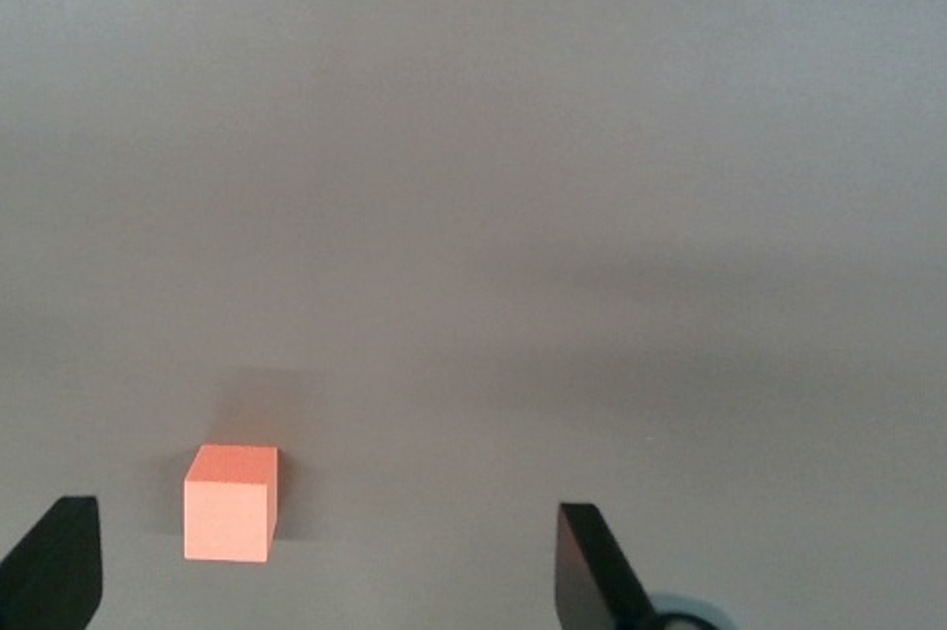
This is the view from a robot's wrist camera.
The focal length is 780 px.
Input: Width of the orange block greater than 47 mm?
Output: yes
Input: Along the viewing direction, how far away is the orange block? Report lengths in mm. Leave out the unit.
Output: 560
